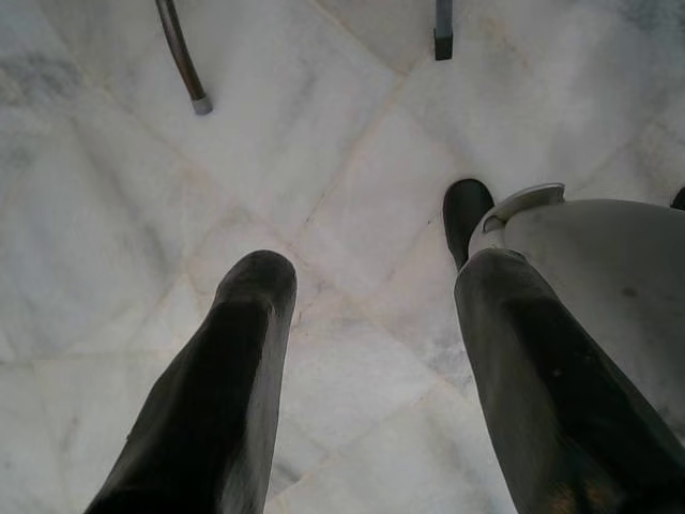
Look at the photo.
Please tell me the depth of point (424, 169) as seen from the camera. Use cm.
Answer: 59.4 cm or so.
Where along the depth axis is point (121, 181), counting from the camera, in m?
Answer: The depth is 0.658 m.
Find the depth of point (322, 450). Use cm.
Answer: Roughly 70.2 cm.
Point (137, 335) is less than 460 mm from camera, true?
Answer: Nope.
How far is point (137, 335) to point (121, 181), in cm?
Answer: It comes to 25.5 cm.
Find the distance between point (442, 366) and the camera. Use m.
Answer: Depth: 0.643 m.
